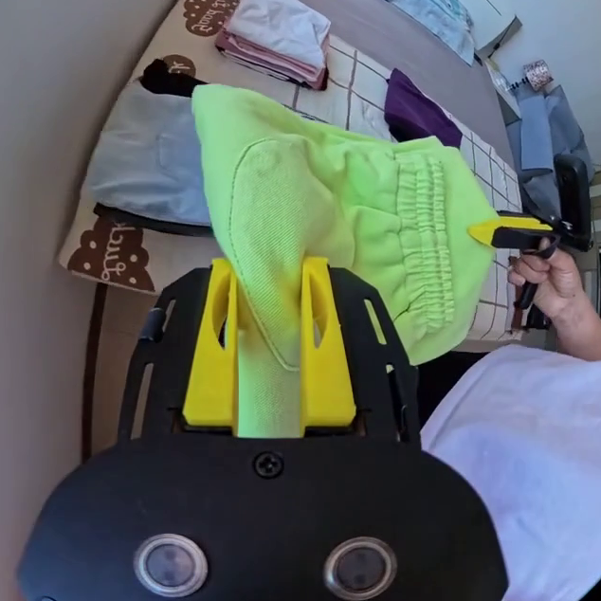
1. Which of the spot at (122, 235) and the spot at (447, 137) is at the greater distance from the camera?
spot at (447, 137)
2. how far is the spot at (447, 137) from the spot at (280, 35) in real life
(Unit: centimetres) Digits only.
80.2
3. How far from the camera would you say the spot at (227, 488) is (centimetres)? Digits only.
4.7
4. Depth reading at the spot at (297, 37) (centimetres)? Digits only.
56.5
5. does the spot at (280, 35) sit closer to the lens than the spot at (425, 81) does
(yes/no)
yes
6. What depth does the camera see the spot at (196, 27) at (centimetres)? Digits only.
53.8
